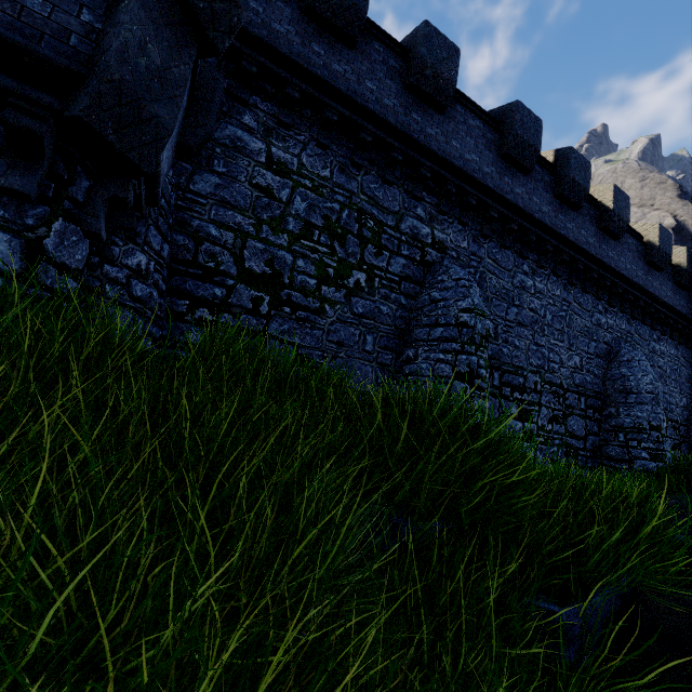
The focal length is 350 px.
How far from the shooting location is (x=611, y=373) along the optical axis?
1422 centimetres

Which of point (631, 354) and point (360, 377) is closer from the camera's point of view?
point (360, 377)

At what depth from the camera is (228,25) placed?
4.59 m

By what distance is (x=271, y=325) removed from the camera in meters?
7.62

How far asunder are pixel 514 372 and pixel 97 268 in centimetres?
1139

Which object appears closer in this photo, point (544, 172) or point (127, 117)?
point (127, 117)

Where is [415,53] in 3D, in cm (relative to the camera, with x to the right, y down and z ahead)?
(186, -781, 923)

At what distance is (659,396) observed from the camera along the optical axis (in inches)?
528

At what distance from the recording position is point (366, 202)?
9086mm

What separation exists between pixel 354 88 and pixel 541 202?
762 cm

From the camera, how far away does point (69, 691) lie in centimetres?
82

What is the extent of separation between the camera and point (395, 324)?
9250 mm

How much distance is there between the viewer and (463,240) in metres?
10.8

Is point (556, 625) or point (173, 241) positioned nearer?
point (556, 625)

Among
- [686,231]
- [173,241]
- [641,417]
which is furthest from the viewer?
[686,231]

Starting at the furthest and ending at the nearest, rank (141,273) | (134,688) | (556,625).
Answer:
(141,273) > (556,625) > (134,688)

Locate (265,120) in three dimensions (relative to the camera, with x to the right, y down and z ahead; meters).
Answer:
(-1.84, -5.15, 7.90)

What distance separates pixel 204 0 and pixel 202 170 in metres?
3.23

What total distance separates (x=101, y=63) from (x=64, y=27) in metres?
0.49

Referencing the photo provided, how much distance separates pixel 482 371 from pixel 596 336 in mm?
8860

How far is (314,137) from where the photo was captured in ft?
27.8

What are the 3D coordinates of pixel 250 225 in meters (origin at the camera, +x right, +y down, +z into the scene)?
(-2.09, -2.63, 7.55)

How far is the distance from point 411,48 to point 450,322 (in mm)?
7719
